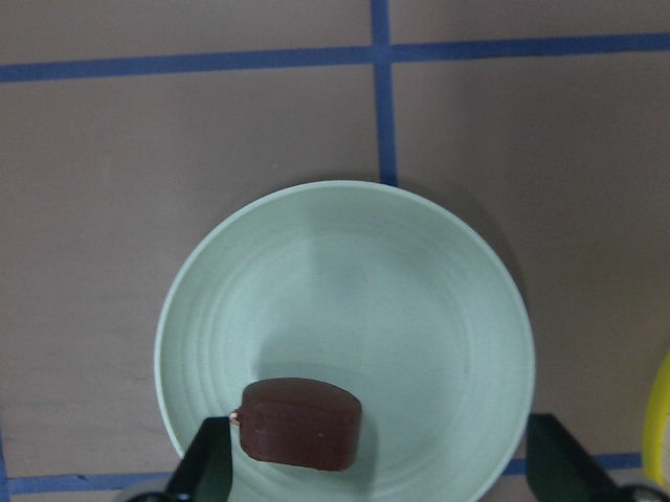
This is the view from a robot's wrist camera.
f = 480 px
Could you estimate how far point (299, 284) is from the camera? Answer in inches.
10.8 in

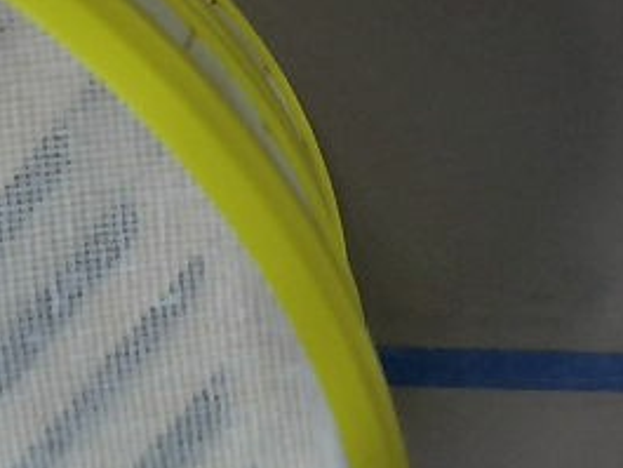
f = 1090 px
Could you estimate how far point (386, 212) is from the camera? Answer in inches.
9.8 in

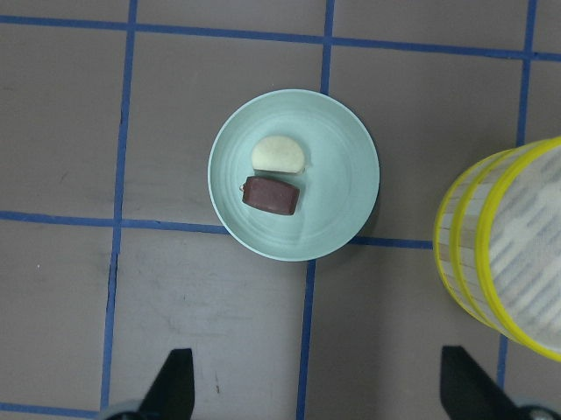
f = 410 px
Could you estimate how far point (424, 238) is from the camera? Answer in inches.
19.6 in

